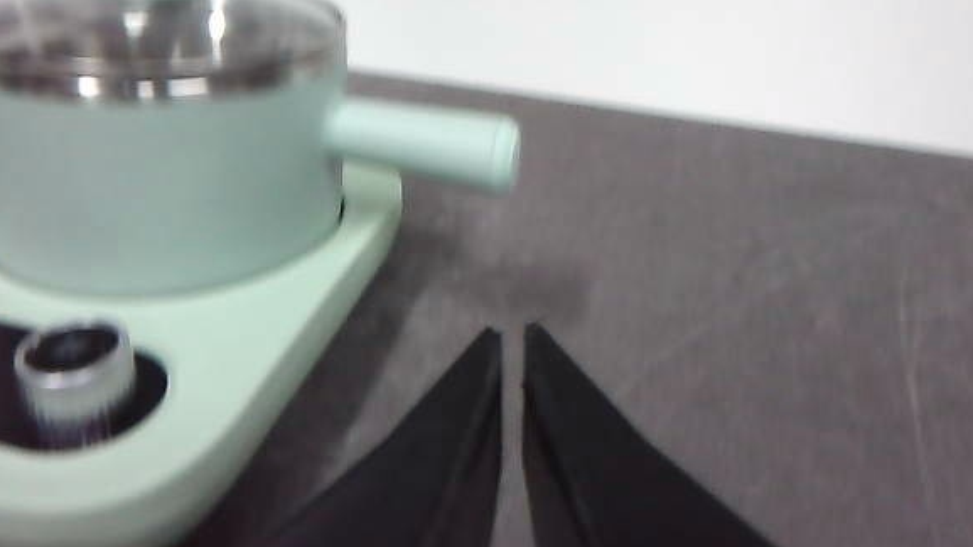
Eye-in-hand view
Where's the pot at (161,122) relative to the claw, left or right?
With respect to the fingers, the pot at (161,122) is located on the left.
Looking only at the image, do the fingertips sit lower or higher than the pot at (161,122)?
In the image, the fingertips appear lower than the pot at (161,122).
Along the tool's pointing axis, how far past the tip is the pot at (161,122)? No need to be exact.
The along-axis distance from the fingertips to the pot at (161,122) works out to 15 cm.
